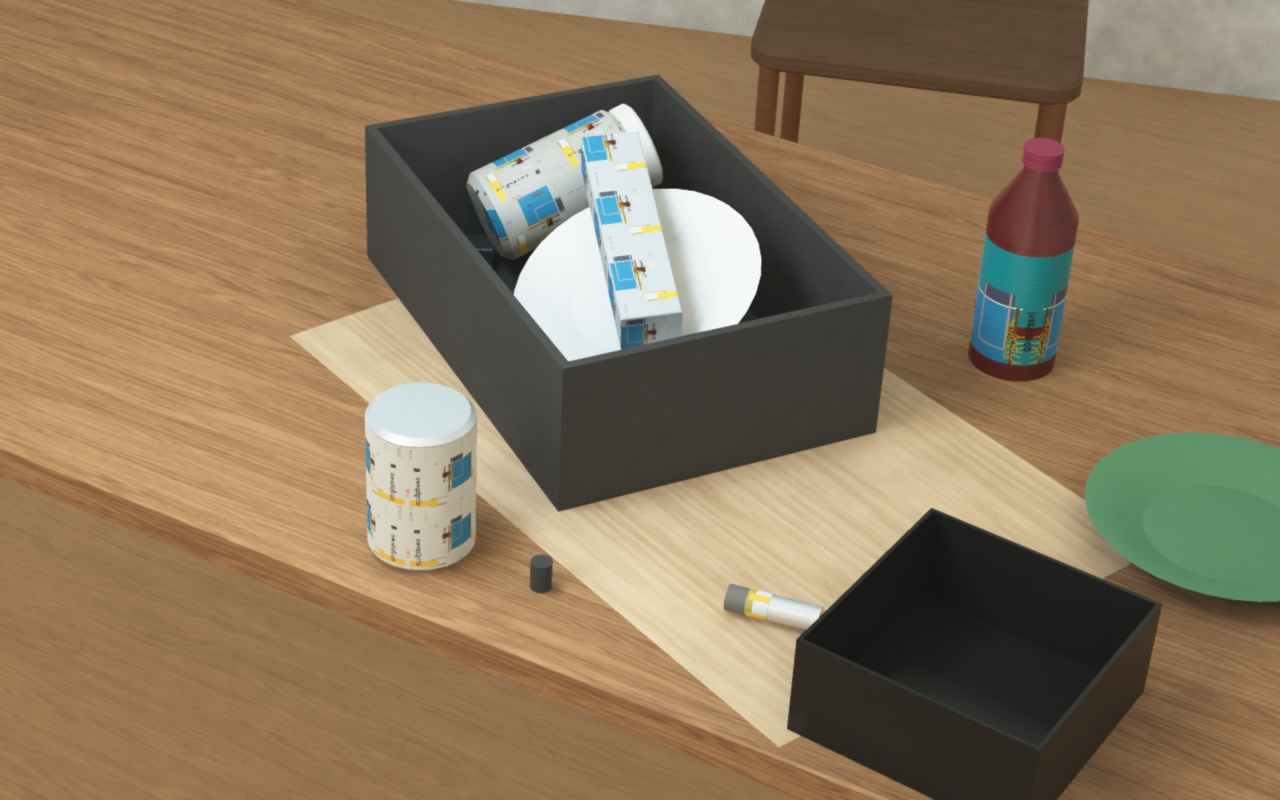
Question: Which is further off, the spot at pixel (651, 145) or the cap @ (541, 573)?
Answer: the spot at pixel (651, 145)

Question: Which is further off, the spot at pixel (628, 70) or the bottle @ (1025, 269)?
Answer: the spot at pixel (628, 70)

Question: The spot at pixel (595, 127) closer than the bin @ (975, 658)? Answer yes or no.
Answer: no

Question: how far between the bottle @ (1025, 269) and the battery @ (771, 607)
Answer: around 38 cm

